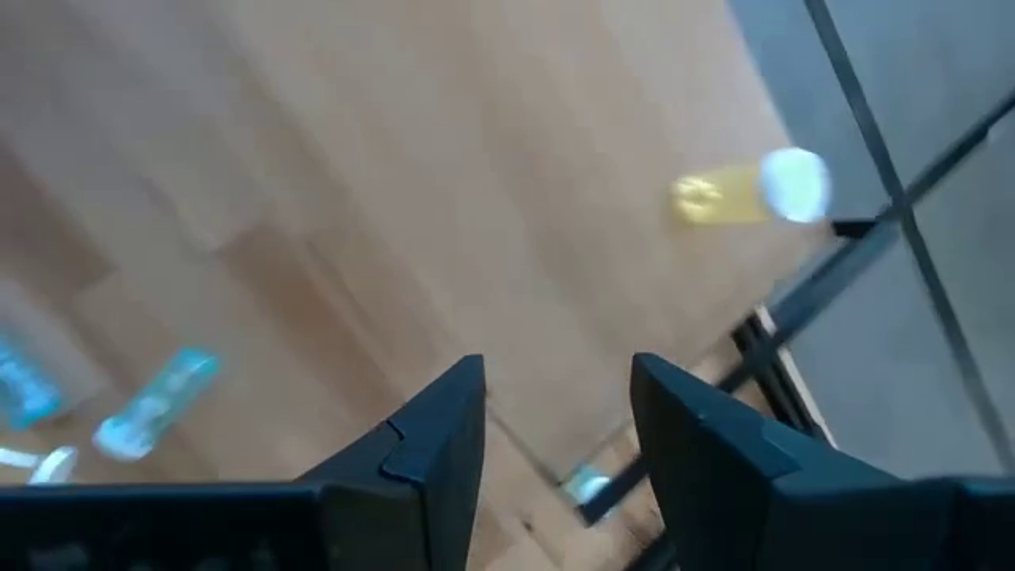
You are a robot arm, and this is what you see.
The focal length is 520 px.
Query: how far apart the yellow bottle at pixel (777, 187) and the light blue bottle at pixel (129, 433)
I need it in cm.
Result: 35.0 cm
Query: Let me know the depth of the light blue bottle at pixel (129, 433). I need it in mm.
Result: 287 mm
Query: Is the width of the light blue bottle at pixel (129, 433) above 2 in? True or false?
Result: false
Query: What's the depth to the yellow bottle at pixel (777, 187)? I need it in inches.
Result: 7.3 in
